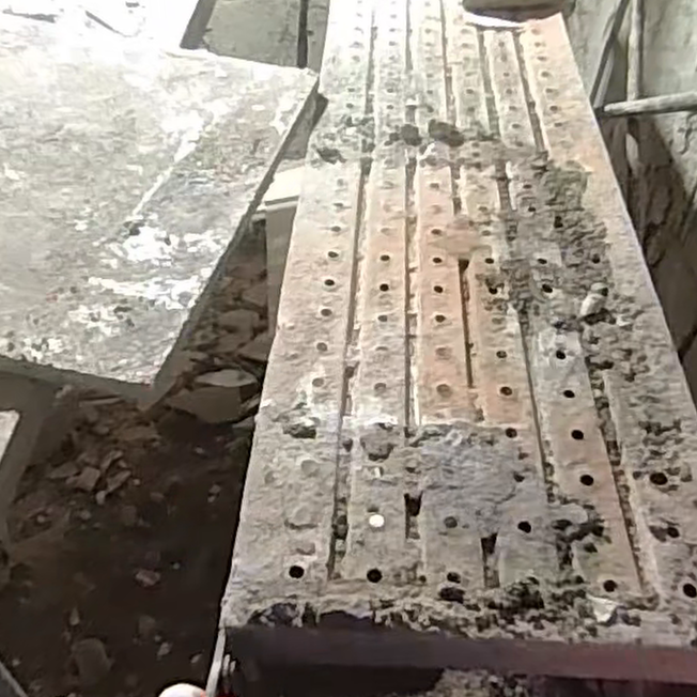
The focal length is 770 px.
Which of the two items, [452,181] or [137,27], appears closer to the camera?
[452,181]

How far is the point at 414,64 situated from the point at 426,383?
670 millimetres

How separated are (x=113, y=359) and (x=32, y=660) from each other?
89.2cm

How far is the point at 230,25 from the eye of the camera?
2.389m

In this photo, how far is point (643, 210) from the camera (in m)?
1.707

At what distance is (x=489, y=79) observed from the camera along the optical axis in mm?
1167

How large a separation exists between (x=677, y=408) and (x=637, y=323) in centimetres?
11.9

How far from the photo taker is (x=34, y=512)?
160.2 cm

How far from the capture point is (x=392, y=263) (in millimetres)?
875

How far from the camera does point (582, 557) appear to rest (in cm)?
61.0

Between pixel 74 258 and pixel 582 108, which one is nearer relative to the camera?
pixel 74 258

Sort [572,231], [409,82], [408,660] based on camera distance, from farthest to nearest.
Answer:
[409,82], [572,231], [408,660]

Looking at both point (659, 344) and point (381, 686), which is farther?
point (381, 686)

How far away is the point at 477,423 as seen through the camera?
70.7cm

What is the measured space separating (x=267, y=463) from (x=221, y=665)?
0.172 m

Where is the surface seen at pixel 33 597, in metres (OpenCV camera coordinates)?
(-0.570, 0.449, 1.437)

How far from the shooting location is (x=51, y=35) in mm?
1155

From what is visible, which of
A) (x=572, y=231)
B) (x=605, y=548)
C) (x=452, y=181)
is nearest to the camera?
(x=605, y=548)

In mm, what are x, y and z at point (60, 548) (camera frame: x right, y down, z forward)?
(-547, 380, 1502)

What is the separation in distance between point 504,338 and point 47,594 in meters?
1.069

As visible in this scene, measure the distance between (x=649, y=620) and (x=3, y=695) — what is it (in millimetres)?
429

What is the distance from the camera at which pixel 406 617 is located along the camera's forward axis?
21.88 inches

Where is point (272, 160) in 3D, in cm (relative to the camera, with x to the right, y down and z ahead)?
(-9.7, -24.1, 98.1)
